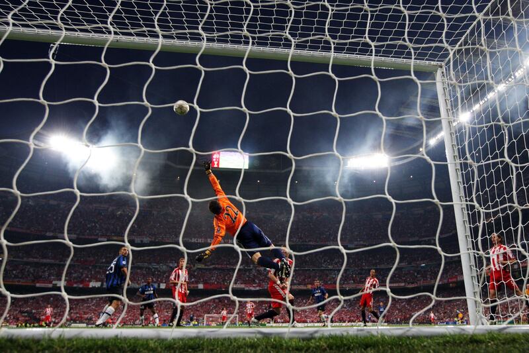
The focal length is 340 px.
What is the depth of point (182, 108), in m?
4.324
